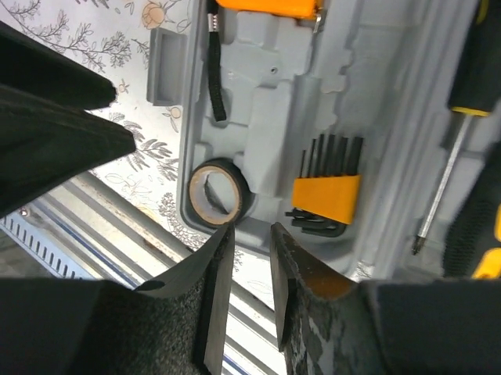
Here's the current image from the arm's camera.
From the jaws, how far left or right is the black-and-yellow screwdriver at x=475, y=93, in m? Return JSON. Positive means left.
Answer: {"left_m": -0.095}
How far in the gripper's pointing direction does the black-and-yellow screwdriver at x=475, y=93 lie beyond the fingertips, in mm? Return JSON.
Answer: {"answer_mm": 33}
